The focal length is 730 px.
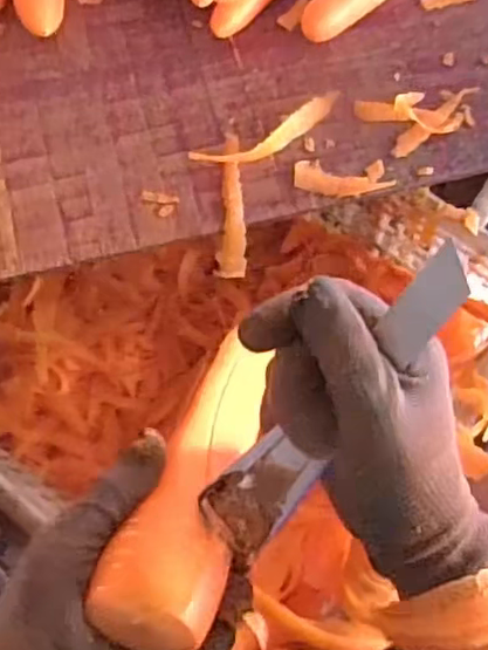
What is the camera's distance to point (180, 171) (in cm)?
47.2

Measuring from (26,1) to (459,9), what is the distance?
302 mm

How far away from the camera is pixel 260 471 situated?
334mm

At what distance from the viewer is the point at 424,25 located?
0.51 meters

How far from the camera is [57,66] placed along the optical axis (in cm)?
50.2

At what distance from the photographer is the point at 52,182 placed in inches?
18.62

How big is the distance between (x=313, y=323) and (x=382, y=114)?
238 millimetres

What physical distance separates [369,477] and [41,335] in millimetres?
378

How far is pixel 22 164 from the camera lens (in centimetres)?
47.7

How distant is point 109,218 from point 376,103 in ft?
0.63

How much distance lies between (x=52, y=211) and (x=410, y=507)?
0.967 feet

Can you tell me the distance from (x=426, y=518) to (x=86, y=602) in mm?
152

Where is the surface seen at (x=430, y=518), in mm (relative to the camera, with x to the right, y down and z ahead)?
(75, 77, 293)

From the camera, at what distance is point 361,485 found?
0.30m

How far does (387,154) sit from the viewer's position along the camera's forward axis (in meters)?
0.47

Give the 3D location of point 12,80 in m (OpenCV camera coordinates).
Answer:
(-0.158, -0.168, 0.499)

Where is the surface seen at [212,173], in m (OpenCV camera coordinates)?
(-0.020, -0.099, 0.471)

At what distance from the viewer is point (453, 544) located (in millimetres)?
298
